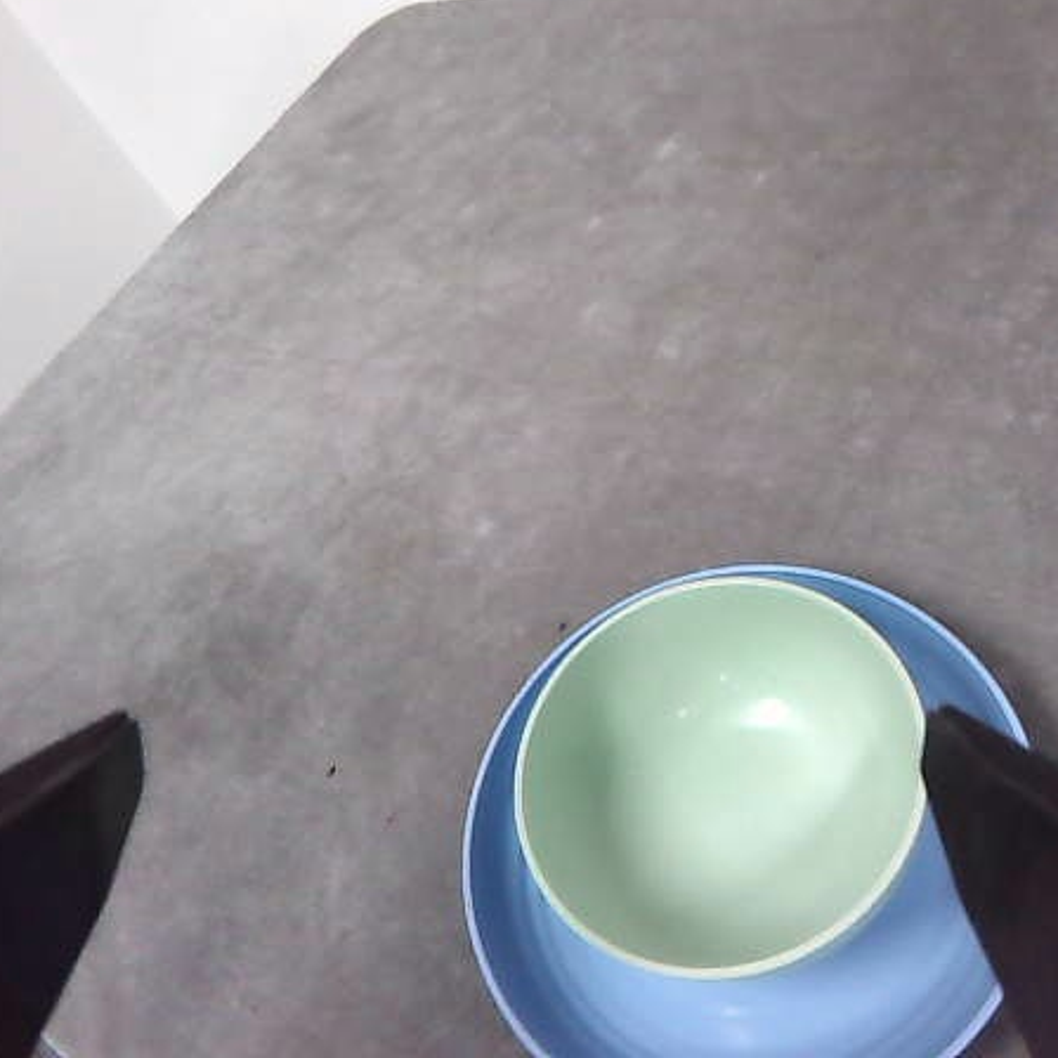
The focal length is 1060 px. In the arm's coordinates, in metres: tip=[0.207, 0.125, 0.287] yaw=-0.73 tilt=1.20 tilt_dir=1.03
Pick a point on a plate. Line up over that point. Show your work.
Plate: at (936, 1002)
Going straight down, the gripper lands: below the picture
Gap right in the picture: about 0.011 m
Gap up in the picture: about 0.054 m
Picture right, in the arm's axes = (cos(yaw), sin(yaw)) = (cos(-0.73), sin(-0.73)) = (0.745, -0.667)
Picture up, in the arm's axes = (-sin(yaw), cos(yaw)) = (0.667, 0.745)
Move = gap right * picture right + gap up * picture up = 0.011 * (0.745, -0.667) + 0.054 * (0.667, 0.745) = (0.044, 0.033) m
Goal = tip + move = (0.207, 0.125) + (0.044, 0.033) = (0.251, 0.158) m
Length of the move = sqrt(0.044^2 + 0.033^2) = 0.055 m
Lined up before the move (within 0.02 m)? 0.055 >= 0.02, so no
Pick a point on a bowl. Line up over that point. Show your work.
Bowl: at (721, 771)
Going straight down, the gripper lands: below the picture
Gap right in the picture: about -0.042 m
Gap up in the picture: about 0.140 m
Picture right, in the arm's axes = (cos(yaw), sin(yaw)) = (cos(-0.73), sin(-0.73)) = (0.745, -0.667)
Picture up, in the arm's axes = (-sin(yaw), cos(yaw)) = (0.667, 0.745)
Move = gap right * picture right + gap up * picture up = -0.042 * (0.745, -0.667) + 0.140 * (0.667, 0.745) = (0.062, 0.132) m
Goal = tip + move = (0.207, 0.125) + (0.062, 0.132) = (0.269, 0.257) m
Length of the move = sqrt(0.062^2 + 0.132^2) = 0.146 m
Lined up before the move (within 0.02 m)? 0.146 >= 0.02, so no
